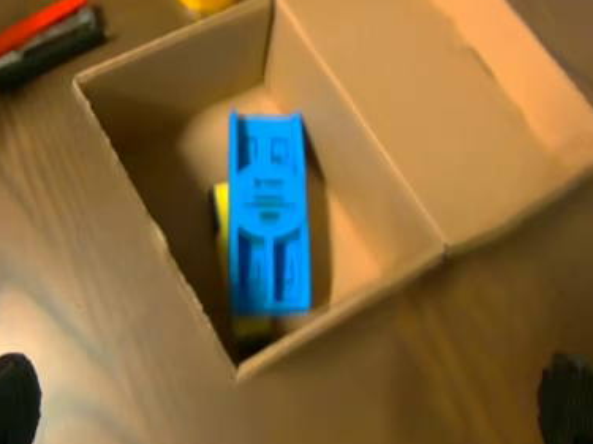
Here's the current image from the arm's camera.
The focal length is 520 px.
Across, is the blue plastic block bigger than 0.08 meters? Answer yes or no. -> no
